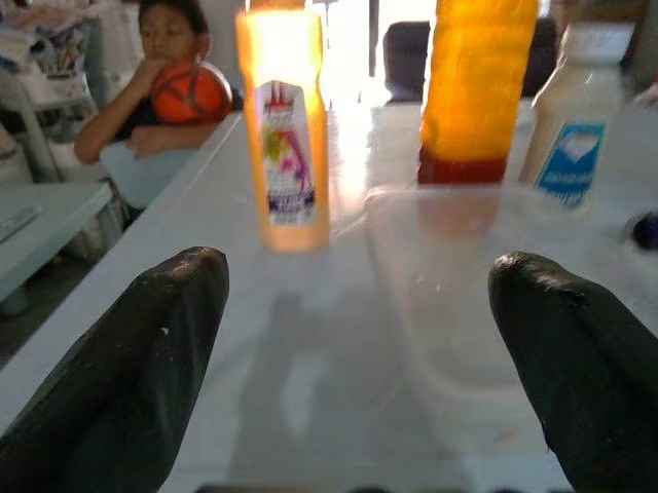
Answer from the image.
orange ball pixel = (x=184, y=92)
